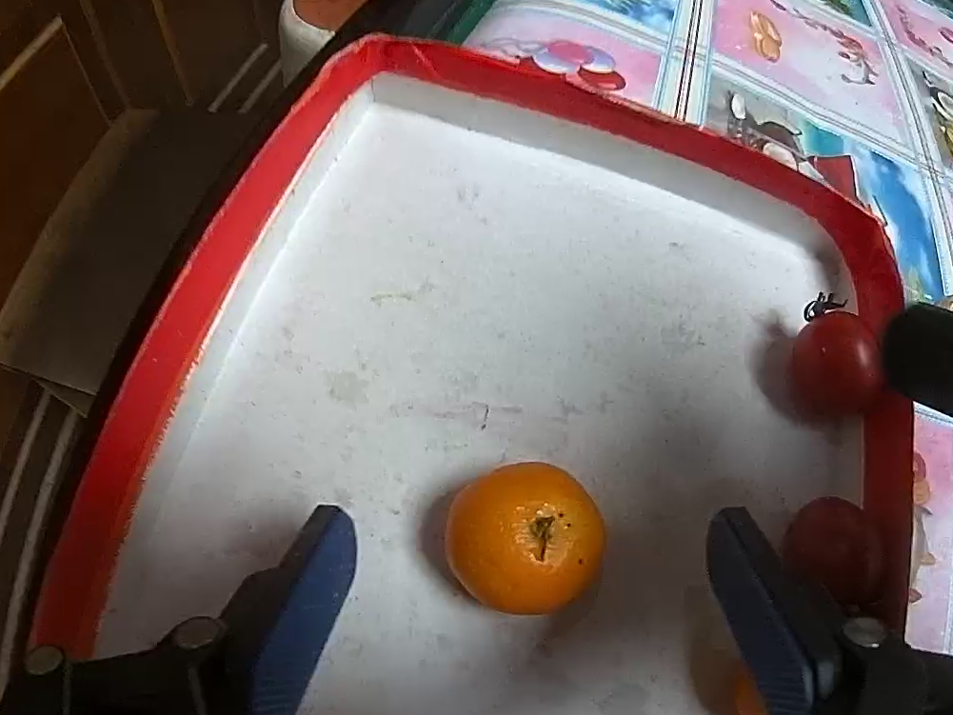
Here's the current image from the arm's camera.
Planning a pinch grasp on the orange at (525,537): how wide is it? [centimetres] 3.3
